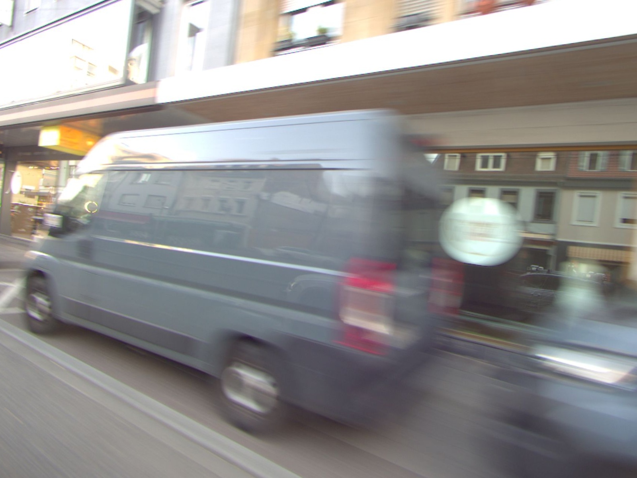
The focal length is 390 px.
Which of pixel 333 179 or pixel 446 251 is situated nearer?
pixel 333 179

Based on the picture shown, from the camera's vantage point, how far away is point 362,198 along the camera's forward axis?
256cm

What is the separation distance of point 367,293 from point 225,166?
64.4 inches

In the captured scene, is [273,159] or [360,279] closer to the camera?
[360,279]

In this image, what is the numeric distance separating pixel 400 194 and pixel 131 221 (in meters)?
2.60

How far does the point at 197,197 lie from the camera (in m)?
3.45

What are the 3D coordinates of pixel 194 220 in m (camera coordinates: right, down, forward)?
(-1.05, -0.15, 3.43)

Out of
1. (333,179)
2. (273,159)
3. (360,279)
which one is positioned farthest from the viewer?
(273,159)

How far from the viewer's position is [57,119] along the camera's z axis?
391 inches

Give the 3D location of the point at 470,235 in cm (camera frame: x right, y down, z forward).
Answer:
(239, -5, 603)

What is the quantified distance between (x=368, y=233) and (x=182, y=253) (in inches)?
69.9

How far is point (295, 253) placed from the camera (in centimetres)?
277

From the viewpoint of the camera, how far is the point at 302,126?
2.95m

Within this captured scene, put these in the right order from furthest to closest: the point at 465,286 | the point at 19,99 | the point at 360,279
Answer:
1. the point at 19,99
2. the point at 465,286
3. the point at 360,279

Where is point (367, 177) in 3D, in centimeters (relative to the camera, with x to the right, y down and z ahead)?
(33, -39, 256)

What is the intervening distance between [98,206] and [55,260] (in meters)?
1.04

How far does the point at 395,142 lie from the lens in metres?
2.84

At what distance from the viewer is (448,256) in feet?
13.3

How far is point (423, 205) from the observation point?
3.40 m

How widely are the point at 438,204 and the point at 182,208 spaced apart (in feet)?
7.71

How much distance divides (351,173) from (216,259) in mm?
1350

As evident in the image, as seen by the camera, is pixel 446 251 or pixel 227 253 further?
pixel 446 251

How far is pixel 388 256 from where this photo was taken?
275 centimetres
